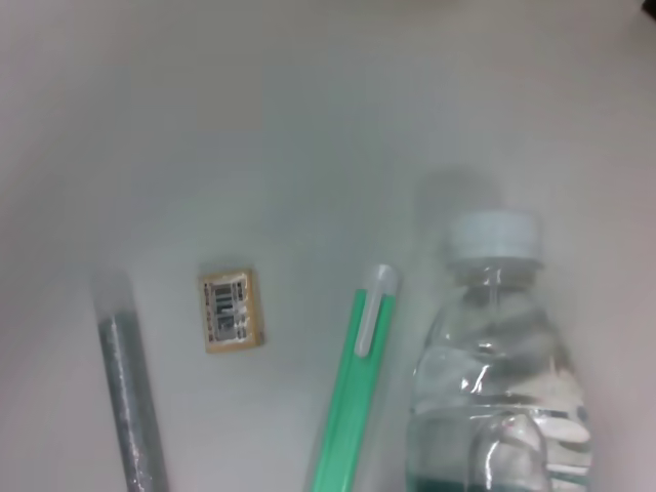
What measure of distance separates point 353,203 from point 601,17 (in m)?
0.130

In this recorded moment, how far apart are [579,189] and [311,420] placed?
14.4 centimetres

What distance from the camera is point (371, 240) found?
0.262 meters

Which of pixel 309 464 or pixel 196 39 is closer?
pixel 309 464

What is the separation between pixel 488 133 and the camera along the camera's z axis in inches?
10.35

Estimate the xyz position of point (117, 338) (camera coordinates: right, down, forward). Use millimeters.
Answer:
(-92, 39, 266)

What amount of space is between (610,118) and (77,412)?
0.254 m

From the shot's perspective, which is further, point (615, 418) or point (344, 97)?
point (344, 97)

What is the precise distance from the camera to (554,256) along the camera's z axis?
25.2 cm

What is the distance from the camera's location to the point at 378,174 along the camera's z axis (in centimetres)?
26.6

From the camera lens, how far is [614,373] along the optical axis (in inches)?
9.53

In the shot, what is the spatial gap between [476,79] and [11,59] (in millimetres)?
215

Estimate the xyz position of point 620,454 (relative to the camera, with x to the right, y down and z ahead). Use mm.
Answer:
(108, 78, 238)

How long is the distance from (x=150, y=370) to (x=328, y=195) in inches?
4.17

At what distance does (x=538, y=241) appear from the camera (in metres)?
0.252

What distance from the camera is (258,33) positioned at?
28.2 centimetres

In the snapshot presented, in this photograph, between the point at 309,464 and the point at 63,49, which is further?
the point at 63,49

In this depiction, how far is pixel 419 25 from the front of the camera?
0.274 metres

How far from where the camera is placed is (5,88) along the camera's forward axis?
29.3 centimetres

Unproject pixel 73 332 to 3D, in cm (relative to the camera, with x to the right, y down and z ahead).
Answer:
(-11.3, 3.7, 27.0)
